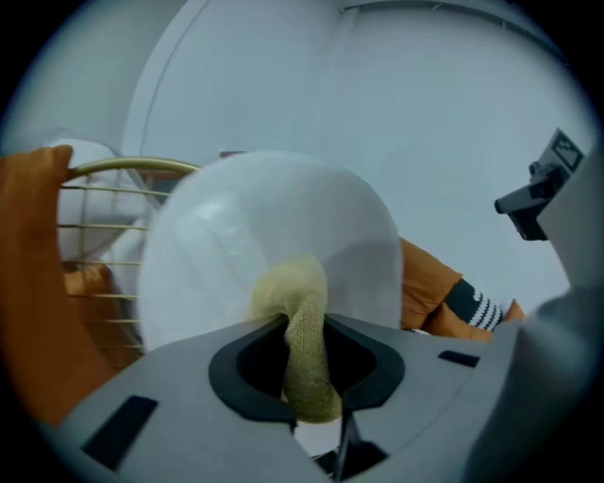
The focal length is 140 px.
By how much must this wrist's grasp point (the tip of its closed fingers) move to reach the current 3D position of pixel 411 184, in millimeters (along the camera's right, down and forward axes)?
(583, -357, 513)

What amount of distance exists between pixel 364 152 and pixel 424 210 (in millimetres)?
481

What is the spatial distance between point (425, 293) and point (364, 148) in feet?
2.756

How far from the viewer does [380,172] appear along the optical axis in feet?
2.328

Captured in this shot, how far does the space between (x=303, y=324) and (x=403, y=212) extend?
0.831 metres

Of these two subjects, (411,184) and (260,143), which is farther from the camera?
(260,143)

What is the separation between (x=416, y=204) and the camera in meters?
0.623

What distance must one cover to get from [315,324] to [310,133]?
121.9 centimetres

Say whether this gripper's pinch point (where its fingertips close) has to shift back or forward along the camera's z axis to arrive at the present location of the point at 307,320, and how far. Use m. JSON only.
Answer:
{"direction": "back", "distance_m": 0.027}

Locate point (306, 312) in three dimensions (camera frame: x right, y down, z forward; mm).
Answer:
(3, 47, 87)

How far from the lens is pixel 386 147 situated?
66.4 centimetres

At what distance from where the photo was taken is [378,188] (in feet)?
2.398

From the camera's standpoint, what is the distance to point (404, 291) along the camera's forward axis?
0.502 m

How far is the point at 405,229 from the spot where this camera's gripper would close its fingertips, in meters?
0.798

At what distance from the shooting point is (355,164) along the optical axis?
2.596ft

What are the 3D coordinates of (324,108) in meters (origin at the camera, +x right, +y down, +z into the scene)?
(0.168, -0.989, 0.833)

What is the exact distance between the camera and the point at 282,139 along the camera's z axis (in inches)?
36.70

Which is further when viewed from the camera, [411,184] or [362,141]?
[362,141]

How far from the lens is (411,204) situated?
25.20 inches

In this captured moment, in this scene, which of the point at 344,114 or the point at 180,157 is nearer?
the point at 180,157

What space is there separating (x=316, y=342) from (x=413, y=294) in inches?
24.73

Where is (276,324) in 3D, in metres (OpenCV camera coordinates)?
(-0.016, 0.053, 0.081)

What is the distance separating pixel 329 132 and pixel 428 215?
82.4 centimetres

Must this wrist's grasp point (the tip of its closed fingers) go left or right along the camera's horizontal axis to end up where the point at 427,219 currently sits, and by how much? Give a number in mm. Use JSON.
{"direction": "right", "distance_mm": 651}

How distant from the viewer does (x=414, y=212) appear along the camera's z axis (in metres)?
0.635
